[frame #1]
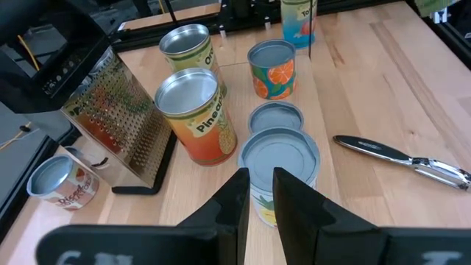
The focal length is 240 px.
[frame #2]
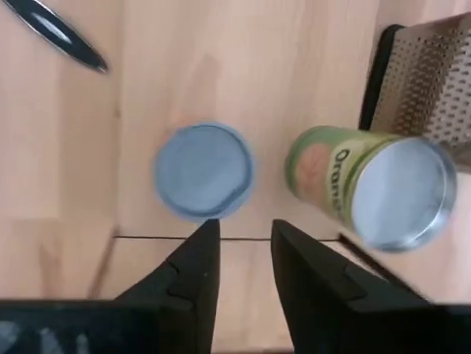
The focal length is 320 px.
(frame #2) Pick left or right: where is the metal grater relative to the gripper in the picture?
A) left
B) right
B)
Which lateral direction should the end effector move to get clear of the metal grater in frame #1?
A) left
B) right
B)
